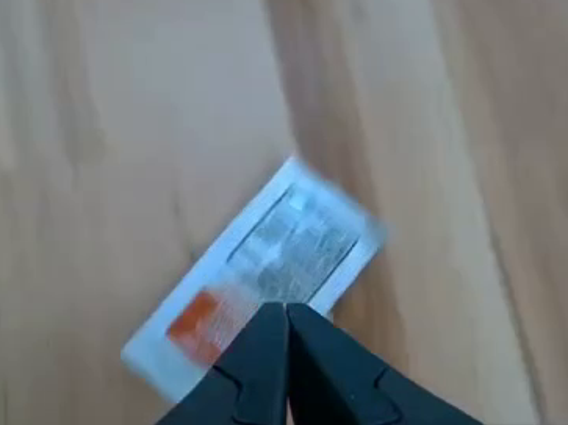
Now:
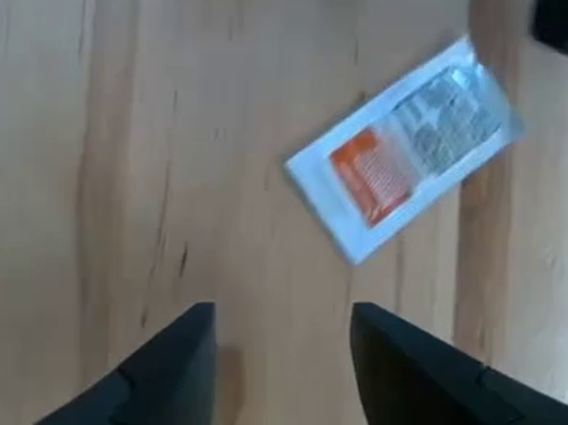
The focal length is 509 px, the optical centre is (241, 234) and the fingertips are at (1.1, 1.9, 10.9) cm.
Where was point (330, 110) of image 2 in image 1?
[162, 276]
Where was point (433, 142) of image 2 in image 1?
[281, 282]
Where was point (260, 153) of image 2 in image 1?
[94, 349]
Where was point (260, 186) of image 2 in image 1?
[100, 383]
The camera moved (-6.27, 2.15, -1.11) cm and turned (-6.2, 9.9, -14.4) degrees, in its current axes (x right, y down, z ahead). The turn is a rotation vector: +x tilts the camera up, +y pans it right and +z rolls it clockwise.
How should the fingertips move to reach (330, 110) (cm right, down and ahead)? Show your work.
Match in image 1: (162, 276)
Lens distortion: small
Without the rotation = (162, 276) rotated by (6.2, -9.9, 14.4) degrees = (68, 189)
Shift in x = 68 - 330 = -262 px
Pixels from centre = 68 - 241 = -173 px
Depth = (focal length * move right - pixels from centre * move ahead) / shift = (509 * (-6.27) - (-173) * (-1.11)) / (-262) = (-3191.43 - 192.03) / (-262) = -3383.46 / (-262) = 12.9 cm
Right of the camera = (x - centre x) * depth / focal length = (330 - 241) * 12.9 / 509 = 2.3 cm
Down from the camera = (y - centre y) * depth / focal length = (110 - 234) * 12.9 / 509 = -3.1 cm
From the fingertips = (right, down, depth) - fingertips = (2.3, -3.1, 12.9) - (1.1, 1.9, 10.9) = (1.2, -5.0, 2.0) cm
Between the fingers? no
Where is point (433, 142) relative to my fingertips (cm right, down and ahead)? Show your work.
Match in image 1: (281, 282)
Lens distortion: small
Without the rotation = (281, 282) rotated by (6.2, -9.9, 14.4) degrees = (187, 225)
Shift in x = 187 - 433 = -246 px
Pixels from centre = 187 - 241 = -54 px
Depth = (focal length * move right - pixels from centre * move ahead) / shift = (509 * (-6.27) - (-54) * (-1.11)) / (-246) = (-3191.43 - 59.94) / (-246) = -3251.37 / (-246) = 13.2 cm
Right of the camera = (x - centre x) * depth / focal length = (433 - 241) * 13.2 / 509 = 5.0 cm
Down from the camera = (y - centre y) * depth / focal length = (142 - 234) * 13.2 / 509 = -2.4 cm
From the fingertips = (right, down, depth) - fingertips = (5.0, -2.4, 13.2) - (1.1, 1.9, 10.9) = (3.9, -4.3, 2.3) cm
Between the fingers? no
